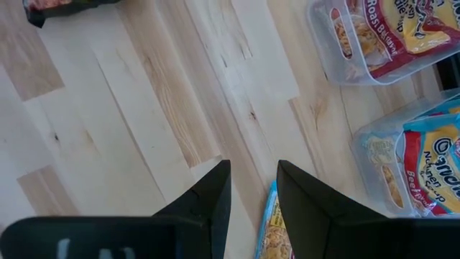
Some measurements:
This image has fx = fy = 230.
Q1. Along the viewing direction, how far away is the blue-yellow packet at (274,244)?
A1. 30.1 centimetres.

Q2. How far is the blue-yellow packet at (274,244) from the tool's pointing line, up or down, in the wrist camera image?
A2. Down 18.8 centimetres.

Q3. You're trying to reach the blue-yellow packet at (274,244). Move left or right?
A3. Right.

